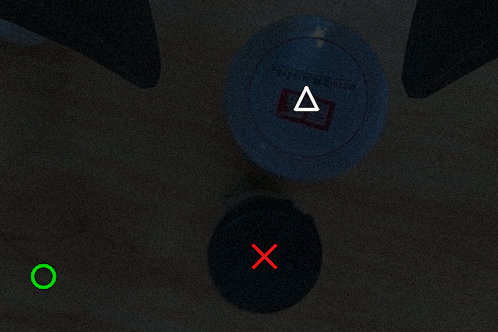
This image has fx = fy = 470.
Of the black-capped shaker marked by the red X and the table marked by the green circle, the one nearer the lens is the black-capped shaker.
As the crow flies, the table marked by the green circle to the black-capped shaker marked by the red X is 16.1 cm.
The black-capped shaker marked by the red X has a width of 4.0 cm.
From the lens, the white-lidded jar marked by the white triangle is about 17.2 cm away.
